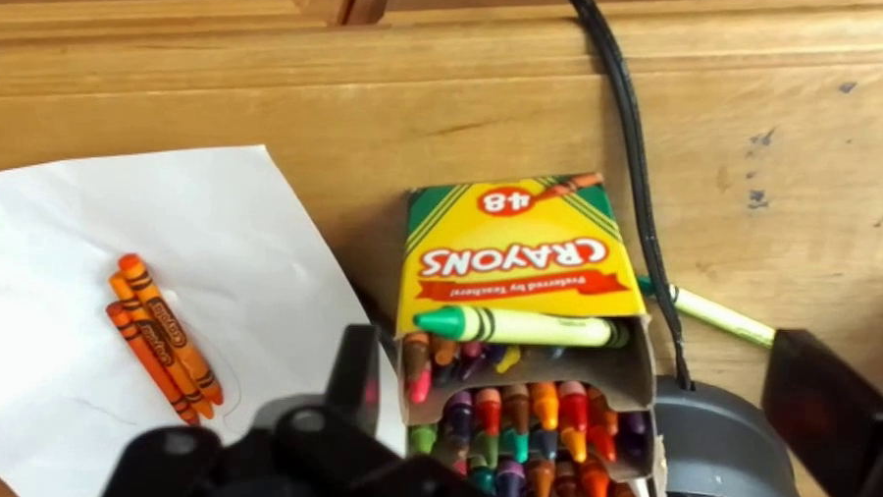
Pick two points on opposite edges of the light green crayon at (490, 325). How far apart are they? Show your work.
Real size ≈ 6.4 cm
Edges: (413, 321), (626, 333)
Size in the image = √((626 - 413)² + (333 - 321)²) = 213 px
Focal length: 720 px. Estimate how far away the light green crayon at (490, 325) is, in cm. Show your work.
Distance = focal length · real size / size in the image = 720 · 6.4 / 213 = 21.6 cm
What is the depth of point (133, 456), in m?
0.104
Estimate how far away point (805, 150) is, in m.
0.269
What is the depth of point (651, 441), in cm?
20.2
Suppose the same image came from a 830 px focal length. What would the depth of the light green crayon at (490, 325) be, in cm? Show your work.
Distance = focal length · real size / size in the image = 830 · 6.4 / 213 = 24.9 cm
